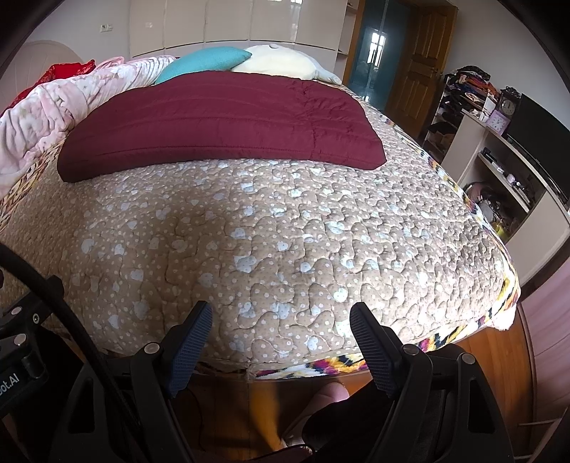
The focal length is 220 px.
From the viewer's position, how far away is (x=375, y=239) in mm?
205

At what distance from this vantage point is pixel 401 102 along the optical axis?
2149 mm

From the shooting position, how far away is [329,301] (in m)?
0.170

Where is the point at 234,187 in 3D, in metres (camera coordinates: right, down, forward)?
(-0.050, -0.062, 0.227)

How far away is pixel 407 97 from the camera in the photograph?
1.997 m

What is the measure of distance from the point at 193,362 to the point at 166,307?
3.26 inches

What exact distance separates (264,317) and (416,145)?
21.59 inches

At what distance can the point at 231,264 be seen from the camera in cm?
17.1

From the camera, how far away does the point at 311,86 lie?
0.340m

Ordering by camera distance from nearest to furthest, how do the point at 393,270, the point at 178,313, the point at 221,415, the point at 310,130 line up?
the point at 178,313, the point at 393,270, the point at 310,130, the point at 221,415

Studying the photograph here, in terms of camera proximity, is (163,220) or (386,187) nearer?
(163,220)

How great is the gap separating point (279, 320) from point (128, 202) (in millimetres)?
205

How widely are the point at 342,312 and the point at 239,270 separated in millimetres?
90

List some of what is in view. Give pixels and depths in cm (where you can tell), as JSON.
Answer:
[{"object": "beige dotted bedspread", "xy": [270, 242], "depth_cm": 19.0}, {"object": "turquoise pillow", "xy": [202, 60]}]

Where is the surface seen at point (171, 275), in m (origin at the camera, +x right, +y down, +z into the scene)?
(-0.088, 0.024, 0.157)

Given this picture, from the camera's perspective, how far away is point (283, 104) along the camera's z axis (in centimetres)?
26.8

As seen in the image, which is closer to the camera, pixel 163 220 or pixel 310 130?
pixel 163 220

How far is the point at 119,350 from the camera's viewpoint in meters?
0.135
